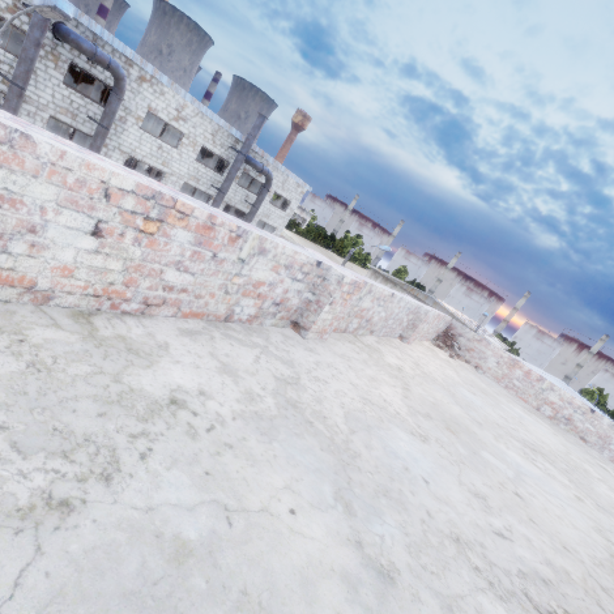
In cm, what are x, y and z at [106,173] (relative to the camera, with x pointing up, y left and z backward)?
(65, 98, -200)

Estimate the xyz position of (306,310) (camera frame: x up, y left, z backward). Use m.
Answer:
(-0.05, 0.02, -4.53)

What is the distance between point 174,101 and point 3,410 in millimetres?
25955

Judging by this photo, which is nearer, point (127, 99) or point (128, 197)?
point (128, 197)

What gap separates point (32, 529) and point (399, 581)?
1.52 meters

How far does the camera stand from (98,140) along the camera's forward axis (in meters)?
20.2

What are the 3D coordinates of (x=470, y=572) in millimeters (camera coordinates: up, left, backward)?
(-1435, -875, -2239)

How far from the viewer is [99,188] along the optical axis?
201 centimetres

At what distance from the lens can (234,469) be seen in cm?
183

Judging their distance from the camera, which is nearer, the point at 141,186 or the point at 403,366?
the point at 141,186

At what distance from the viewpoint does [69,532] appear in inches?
44.1

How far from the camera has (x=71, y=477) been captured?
4.22 feet

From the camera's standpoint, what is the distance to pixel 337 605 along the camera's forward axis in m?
1.48

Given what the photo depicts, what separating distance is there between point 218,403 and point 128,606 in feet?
4.17

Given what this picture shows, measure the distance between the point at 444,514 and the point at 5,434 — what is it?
253 cm

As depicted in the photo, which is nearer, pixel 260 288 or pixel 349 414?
pixel 349 414

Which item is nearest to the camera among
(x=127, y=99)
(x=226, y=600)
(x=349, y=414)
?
(x=226, y=600)

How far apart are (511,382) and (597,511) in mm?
6836

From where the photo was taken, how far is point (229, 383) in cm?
257

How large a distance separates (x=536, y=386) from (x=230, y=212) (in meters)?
34.6

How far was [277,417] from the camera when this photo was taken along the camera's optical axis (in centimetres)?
254

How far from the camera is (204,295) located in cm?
311

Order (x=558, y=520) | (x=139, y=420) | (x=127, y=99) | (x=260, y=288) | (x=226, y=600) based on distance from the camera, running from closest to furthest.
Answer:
(x=226, y=600)
(x=139, y=420)
(x=260, y=288)
(x=558, y=520)
(x=127, y=99)
